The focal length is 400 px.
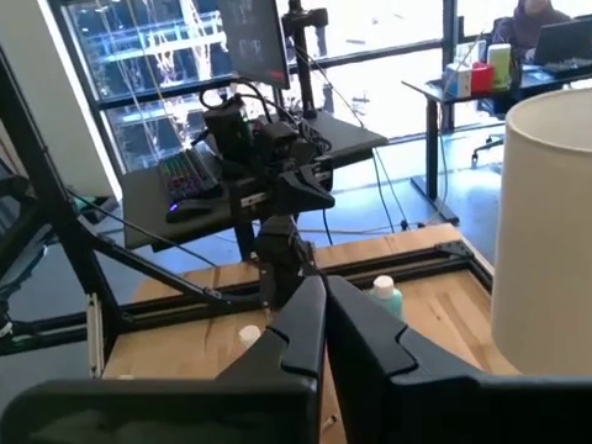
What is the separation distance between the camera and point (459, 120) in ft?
12.676

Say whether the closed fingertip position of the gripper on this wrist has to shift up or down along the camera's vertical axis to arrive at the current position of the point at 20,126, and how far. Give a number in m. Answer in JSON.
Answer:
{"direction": "up", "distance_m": 0.163}

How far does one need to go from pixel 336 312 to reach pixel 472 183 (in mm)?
3211

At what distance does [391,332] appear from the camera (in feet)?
0.234

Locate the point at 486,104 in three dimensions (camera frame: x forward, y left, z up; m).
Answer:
(3.153, -1.502, 0.930)

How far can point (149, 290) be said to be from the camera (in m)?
0.899

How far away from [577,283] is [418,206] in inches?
100.90

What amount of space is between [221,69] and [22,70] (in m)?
1.545

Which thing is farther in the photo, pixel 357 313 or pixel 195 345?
pixel 195 345

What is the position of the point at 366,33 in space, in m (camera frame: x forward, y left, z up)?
(3.467, -0.616, 1.634)

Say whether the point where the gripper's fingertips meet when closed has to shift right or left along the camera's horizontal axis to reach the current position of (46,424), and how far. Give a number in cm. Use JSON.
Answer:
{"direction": "left", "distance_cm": 3.1}

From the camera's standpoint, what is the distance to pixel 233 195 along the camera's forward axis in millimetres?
511

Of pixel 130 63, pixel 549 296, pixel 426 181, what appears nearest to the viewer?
pixel 549 296

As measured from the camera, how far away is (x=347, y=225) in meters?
2.744

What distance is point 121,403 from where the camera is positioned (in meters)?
0.034

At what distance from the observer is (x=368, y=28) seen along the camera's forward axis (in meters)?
3.454

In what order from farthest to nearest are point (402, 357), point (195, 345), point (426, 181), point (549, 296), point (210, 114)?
point (426, 181) > point (195, 345) > point (210, 114) > point (549, 296) > point (402, 357)

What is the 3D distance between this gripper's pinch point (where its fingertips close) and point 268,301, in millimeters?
701

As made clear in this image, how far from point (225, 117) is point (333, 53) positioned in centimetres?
328.0

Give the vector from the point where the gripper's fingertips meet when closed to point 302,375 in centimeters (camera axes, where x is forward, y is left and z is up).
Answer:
(-5.2, 0.8, -0.3)

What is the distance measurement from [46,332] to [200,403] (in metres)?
0.963

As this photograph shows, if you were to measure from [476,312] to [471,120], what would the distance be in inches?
142.71

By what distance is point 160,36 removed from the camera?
3.327 metres

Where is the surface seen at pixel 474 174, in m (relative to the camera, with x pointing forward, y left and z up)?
(3.119, -1.388, 0.370)

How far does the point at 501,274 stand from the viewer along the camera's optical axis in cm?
39.5

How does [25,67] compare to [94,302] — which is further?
[25,67]

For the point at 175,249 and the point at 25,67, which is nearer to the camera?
the point at 175,249
